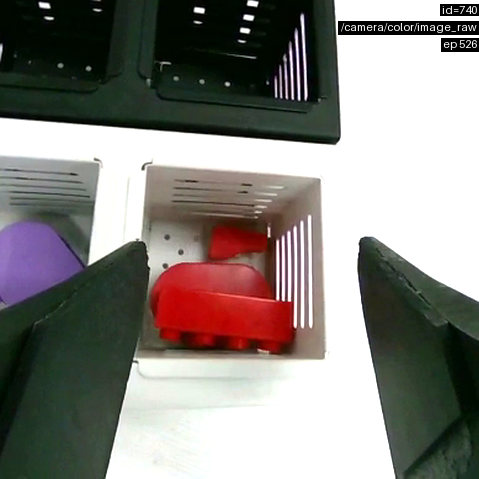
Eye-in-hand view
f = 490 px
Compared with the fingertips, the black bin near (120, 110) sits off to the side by 5.6 centimetres to the left.
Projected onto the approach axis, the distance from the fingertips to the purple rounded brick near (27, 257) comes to 4.7 centimetres.
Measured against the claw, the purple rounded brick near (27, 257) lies left.
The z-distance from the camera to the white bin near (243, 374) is 18.1 centimetres.
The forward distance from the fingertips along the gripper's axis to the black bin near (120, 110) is 7.2 centimetres.
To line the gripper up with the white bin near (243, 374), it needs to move 0.5 centimetres to the left.
